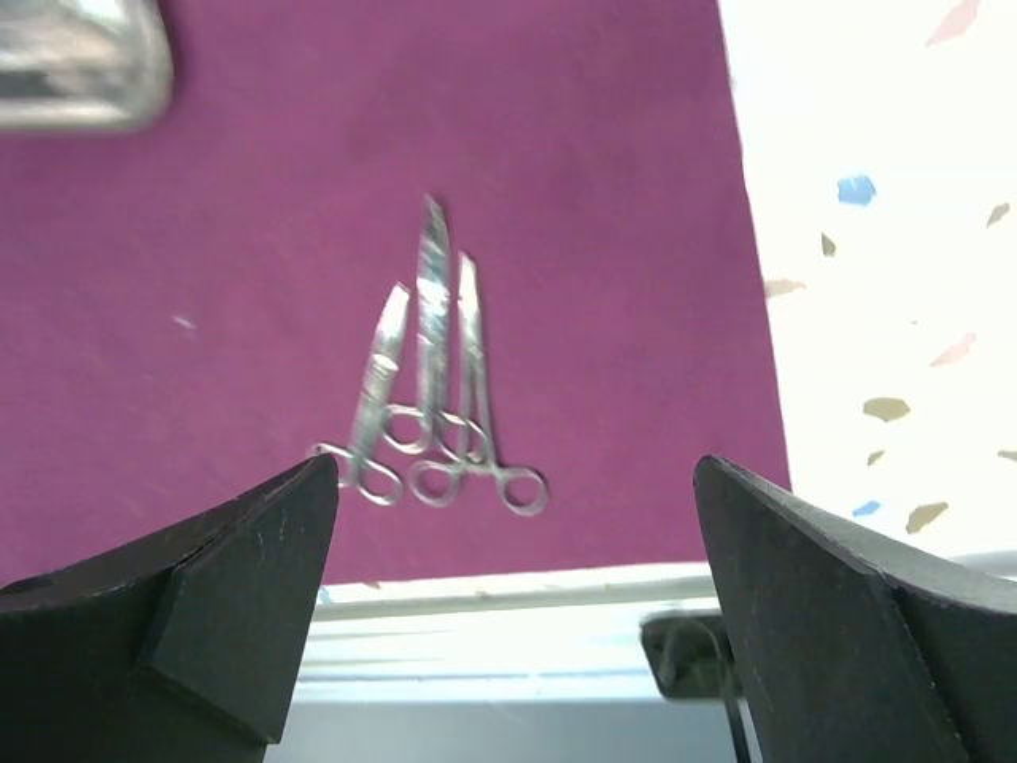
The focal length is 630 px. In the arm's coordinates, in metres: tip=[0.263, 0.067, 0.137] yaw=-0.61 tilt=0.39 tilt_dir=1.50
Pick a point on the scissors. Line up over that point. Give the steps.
Scissors: at (464, 461)
Where the gripper would land: (583, 277)
Offset right in the image: about -0.056 m
Offset up in the image: about -0.106 m
Image right, in the arm's axes = (cos(yaw), sin(yaw)) = (cos(-0.61), sin(-0.61)) = (0.820, -0.573)
Image up, in the arm's axes = (-sin(yaw), cos(yaw)) = (0.573, 0.820)
Move = offset right * image right + offset up * image up = -0.056 * (0.820, -0.573) + (-0.106) * (0.573, 0.820) = (-0.107, -0.055) m
Target = tip + move = (0.263, 0.067) + (-0.107, -0.055) = (0.156, 0.012) m
Length of the move = sqrt((-0.107)^2 + (-0.055)^2) = 0.120 m
Lined up before moving (within 0.02 m)? 0.120 >= 0.02, so no
